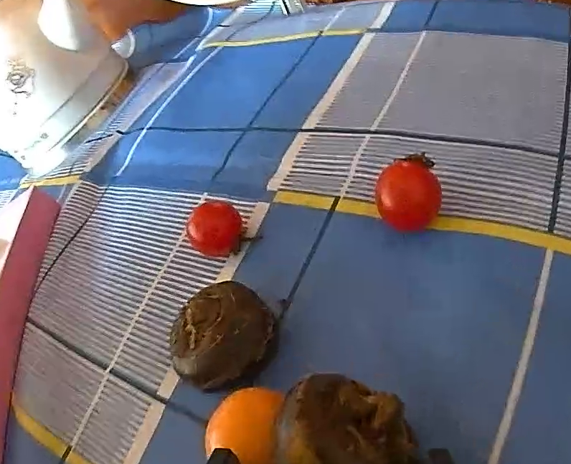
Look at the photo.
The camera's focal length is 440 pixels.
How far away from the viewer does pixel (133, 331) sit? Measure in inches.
Depth: 8.1 inches.
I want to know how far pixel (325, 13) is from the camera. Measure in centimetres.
Somewhere near 33.5 centimetres.
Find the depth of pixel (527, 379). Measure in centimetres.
Looks like 12.2 centimetres.
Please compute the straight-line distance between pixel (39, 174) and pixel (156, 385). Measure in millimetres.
Roughly 324 millimetres.
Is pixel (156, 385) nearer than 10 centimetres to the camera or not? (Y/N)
N.
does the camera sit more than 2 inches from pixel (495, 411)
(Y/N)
Y.
